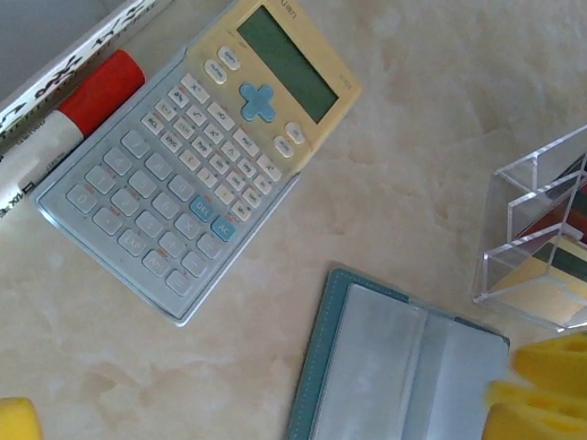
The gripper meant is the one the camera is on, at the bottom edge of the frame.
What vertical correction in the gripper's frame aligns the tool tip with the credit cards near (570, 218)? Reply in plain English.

The TCP, moving up or down in the end effector's frame to center on the credit cards near (570, 218), needs to go 0.025 metres down.

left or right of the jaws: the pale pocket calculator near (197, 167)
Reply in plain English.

Relative to the end effector, the pale pocket calculator near (197, 167) falls on the left.

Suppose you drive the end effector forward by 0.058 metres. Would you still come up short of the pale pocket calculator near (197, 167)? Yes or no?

yes

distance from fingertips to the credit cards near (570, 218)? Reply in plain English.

The distance separating the credit cards near (570, 218) from the fingertips is 0.275 metres.

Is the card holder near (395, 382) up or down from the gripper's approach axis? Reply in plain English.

To aim directly at the card holder near (395, 382), the end effector must shift, in its own frame, down.

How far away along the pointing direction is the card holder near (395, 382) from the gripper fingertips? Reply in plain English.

Only counting the approach direction, the card holder near (395, 382) is forward of the fingertip plane by 0.130 metres.

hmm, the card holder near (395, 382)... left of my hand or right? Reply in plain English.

Measured against the claw, the card holder near (395, 382) lies right.

